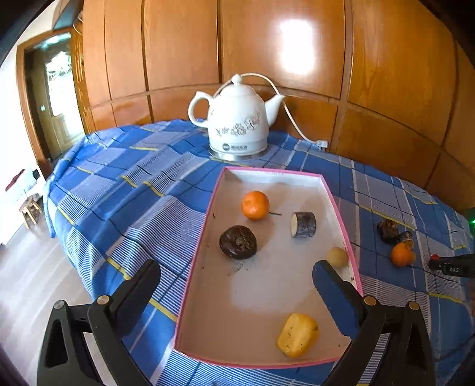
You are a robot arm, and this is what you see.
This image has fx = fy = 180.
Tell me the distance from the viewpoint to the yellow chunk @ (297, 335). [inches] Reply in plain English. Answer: Looking through the camera, the yellow chunk @ (297, 335) is about 5.1 in away.
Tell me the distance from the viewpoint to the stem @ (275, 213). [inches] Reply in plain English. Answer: Looking through the camera, the stem @ (275, 213) is about 11.0 in away.
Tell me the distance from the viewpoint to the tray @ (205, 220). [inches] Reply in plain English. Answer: Looking through the camera, the tray @ (205, 220) is about 9.1 in away.
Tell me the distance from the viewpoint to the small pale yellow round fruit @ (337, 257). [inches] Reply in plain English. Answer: Looking through the camera, the small pale yellow round fruit @ (337, 257) is about 7.7 in away.
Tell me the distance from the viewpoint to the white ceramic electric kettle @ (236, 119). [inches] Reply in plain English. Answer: Looking through the camera, the white ceramic electric kettle @ (236, 119) is about 14.0 in away.
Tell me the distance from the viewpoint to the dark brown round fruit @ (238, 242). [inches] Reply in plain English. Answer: Looking through the camera, the dark brown round fruit @ (238, 242) is about 8.3 in away.
